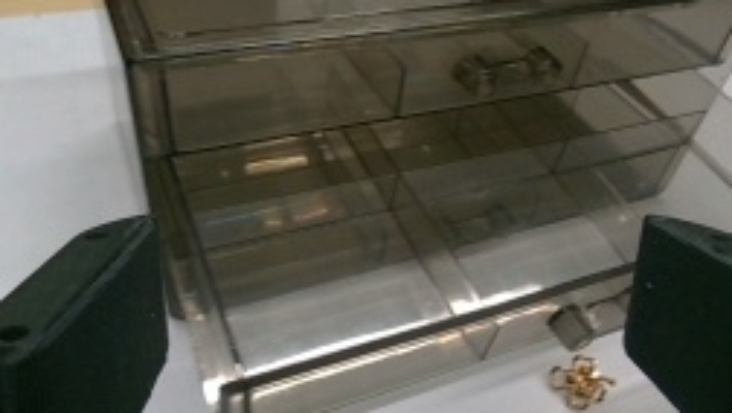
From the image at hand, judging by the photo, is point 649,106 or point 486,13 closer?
point 486,13

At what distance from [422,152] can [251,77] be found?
9.4 centimetres

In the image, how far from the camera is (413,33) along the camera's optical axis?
0.19 m

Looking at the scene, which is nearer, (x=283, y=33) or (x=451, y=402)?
(x=283, y=33)

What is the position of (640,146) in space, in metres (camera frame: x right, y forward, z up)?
(0.117, 0.273, 0.025)

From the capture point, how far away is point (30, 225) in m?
0.25

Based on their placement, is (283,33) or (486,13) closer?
(283,33)

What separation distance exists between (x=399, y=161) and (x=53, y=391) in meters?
0.19

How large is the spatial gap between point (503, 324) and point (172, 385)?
0.11m

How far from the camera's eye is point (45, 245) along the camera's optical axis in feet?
0.81

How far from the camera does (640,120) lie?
10.54 inches

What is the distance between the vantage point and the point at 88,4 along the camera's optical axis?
0.44m

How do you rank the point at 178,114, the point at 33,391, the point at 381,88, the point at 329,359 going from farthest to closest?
the point at 381,88, the point at 178,114, the point at 329,359, the point at 33,391

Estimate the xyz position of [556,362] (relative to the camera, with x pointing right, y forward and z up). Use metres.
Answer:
(0.069, 0.228, -0.057)

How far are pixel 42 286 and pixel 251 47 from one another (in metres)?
0.11

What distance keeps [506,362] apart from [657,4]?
135 mm

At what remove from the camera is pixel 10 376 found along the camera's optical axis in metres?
0.06

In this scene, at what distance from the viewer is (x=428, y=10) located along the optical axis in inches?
7.69

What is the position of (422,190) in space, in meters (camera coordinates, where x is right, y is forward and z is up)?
(0.022, 0.251, 0.006)

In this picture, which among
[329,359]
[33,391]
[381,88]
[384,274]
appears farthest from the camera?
[384,274]

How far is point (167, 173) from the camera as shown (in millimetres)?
185

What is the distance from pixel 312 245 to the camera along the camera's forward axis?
24.1 centimetres

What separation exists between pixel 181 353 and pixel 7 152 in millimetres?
142
